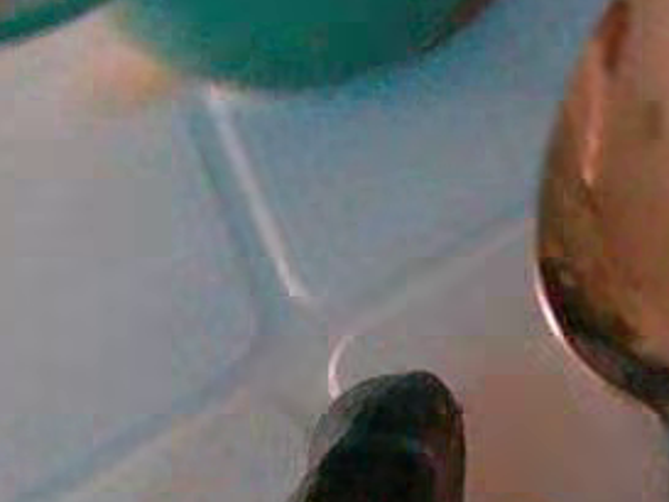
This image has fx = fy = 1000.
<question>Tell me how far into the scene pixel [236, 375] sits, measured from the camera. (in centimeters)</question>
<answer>Its depth is about 12.8 cm.</answer>
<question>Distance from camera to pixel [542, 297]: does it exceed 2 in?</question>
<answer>yes</answer>
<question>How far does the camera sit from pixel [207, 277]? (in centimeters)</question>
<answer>Roughly 14.4 cm from the viewpoint.</answer>
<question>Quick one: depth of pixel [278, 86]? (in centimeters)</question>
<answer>16.3 cm from the camera.</answer>
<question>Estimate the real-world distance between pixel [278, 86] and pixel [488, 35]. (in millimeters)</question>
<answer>My estimate is 36 mm.</answer>
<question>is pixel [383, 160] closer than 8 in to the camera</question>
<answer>yes</answer>
